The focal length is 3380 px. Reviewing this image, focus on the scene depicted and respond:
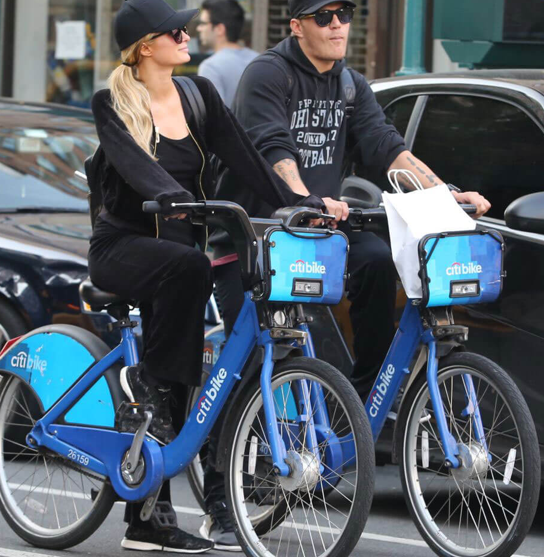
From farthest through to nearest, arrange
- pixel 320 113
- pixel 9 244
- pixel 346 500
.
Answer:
pixel 9 244
pixel 320 113
pixel 346 500

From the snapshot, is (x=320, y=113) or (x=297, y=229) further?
(x=320, y=113)

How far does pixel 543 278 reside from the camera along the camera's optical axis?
41.2ft

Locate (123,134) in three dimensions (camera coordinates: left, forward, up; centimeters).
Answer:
(48, 1091, 46)

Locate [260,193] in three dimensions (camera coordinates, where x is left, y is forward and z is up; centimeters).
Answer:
(4, 1152, 29)

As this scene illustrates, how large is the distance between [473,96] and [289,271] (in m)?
3.27

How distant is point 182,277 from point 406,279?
2.41 feet

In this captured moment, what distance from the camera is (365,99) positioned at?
1278 centimetres

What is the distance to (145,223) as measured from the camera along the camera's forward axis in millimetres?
11366

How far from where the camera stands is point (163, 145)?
37.0 ft

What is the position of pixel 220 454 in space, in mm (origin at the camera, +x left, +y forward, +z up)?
(169, 10985, -571)

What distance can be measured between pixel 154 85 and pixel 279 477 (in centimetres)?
153

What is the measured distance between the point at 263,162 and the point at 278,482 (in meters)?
1.32

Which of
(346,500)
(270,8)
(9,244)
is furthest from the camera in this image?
(270,8)

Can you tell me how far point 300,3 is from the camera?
12421 millimetres

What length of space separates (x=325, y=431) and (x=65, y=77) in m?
24.6

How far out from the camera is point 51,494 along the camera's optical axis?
1216 cm

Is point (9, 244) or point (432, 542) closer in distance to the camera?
point (432, 542)

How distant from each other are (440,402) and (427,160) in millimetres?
3055

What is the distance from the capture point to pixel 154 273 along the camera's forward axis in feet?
36.3

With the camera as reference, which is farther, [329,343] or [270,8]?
[270,8]

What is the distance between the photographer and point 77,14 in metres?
34.7

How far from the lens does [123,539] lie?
1208cm
